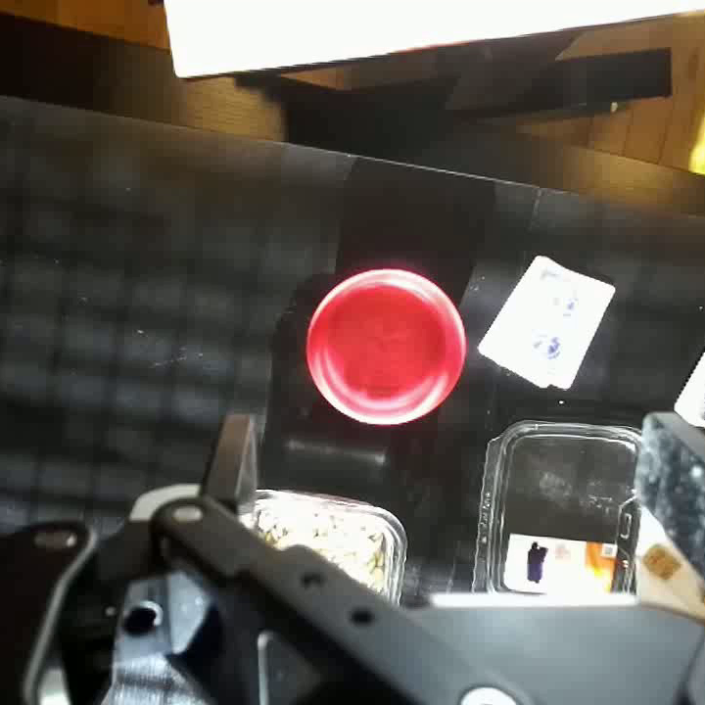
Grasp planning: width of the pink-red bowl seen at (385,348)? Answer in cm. Approximately 12.8 centimetres.
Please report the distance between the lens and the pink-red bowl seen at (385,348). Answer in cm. Approximately 59.9 centimetres.
